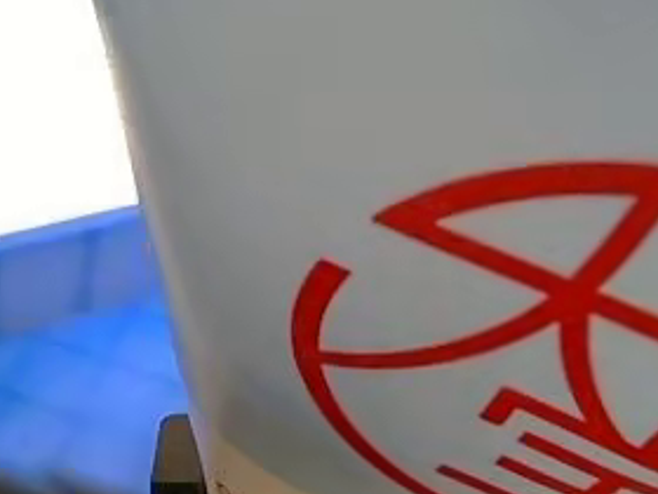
Q1. Estimate depth: pixel (605, 241).
A: 0.109m
B: 0.183m
C: 0.065m
D: 0.308m
A1. C

Q2. What is the direct line distance between pixel (602, 278) and pixel (407, 271)?
A2. 0.015m

Q3. i need the depth for pixel (499, 285)
A: 0.034m
B: 0.071m
C: 0.017m
A3. B

Q4. From where the camera sits, does pixel (602, 278) lie nearer than pixel (64, 363)?
A: Yes
B: No
A4. A

Q5. I'd like the distance from the camera to pixel (649, 262).
A: 0.065m
B: 0.126m
A5. A

